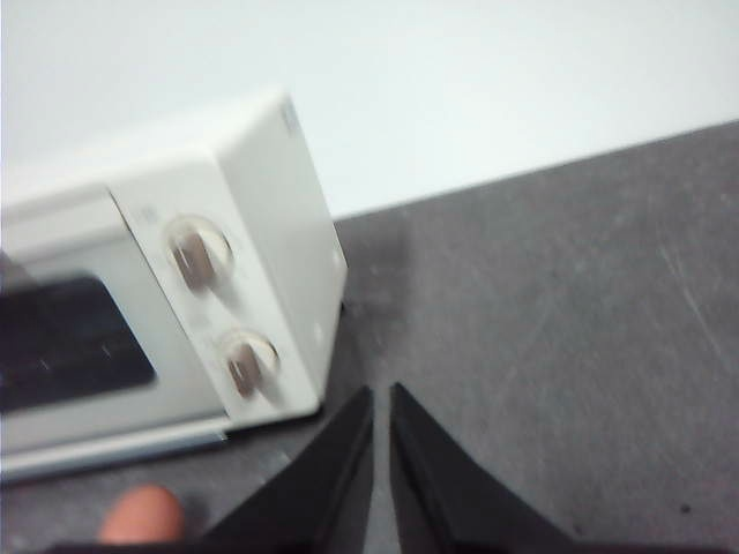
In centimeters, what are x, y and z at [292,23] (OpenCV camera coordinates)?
(-10.6, -31.0, 64.4)

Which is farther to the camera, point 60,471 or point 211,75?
point 211,75

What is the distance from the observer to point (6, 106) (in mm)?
695

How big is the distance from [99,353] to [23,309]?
0.051 m

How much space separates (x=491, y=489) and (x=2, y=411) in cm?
40.5

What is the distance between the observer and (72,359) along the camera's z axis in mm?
339

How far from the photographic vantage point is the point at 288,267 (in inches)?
13.28

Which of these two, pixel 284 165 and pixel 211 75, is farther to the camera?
pixel 211 75

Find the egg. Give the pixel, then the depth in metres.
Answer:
(141, 516), 0.296 metres

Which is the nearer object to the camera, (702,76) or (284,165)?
(284,165)

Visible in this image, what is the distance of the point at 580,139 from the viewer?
704mm

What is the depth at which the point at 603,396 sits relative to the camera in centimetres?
32.9

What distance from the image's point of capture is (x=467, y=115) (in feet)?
2.268

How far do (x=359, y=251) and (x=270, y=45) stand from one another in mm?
283

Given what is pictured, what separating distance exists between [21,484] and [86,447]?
3.40 inches

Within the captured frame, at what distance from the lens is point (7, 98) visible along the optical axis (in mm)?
691

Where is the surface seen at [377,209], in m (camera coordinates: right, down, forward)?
(-0.002, -0.095, 0.750)

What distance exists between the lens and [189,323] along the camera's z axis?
0.316m
